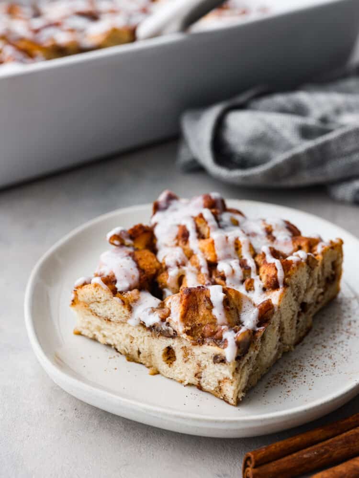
(1) Looking at the picture, what's the actual width of the slice of french toast bake at (207, 292) in centimeters? Digits only.
Solution: 9.0
(2) Tell me how far into the scene the slice of french toast bake at (207, 292) sits, measured from the camera. (Unit: centimeters) Digits only.
Solution: 38.3
